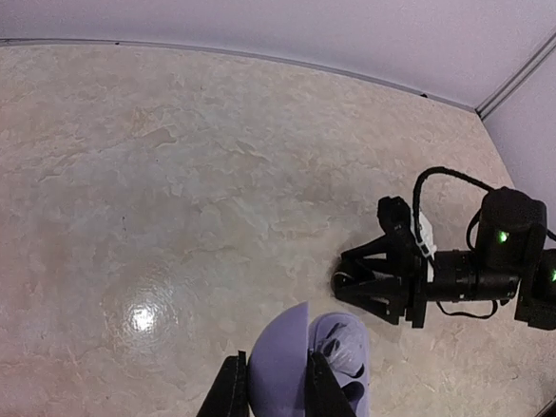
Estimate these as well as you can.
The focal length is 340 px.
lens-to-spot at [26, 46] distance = 38.9 centimetres
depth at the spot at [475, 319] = 44.1 centimetres
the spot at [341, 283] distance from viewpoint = 37.1 centimetres
